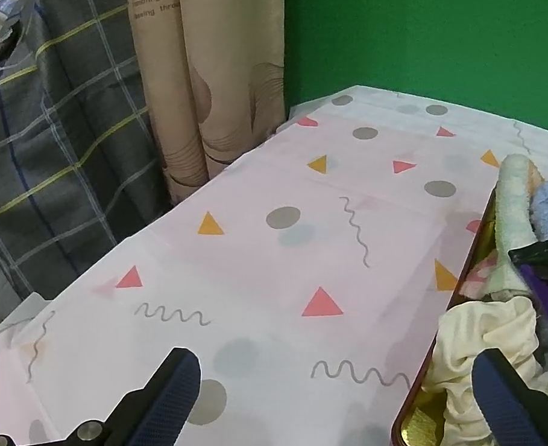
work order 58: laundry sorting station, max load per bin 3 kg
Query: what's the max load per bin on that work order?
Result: the max load per bin is 3 kg.
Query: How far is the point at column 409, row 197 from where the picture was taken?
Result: about 0.329 metres
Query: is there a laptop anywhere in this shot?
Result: no, no laptop here
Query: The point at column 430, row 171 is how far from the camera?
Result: about 0.357 metres
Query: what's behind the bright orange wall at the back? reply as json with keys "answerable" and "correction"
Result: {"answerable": false, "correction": "the wall at the back is green, not orange, and you can't see behind it"}
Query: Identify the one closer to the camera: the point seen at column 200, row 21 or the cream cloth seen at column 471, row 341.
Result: the cream cloth
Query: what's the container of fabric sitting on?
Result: a table with a patterned cover
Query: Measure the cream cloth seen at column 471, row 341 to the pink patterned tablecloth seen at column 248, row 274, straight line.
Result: about 0.181 metres
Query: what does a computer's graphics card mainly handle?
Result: rendering images and video
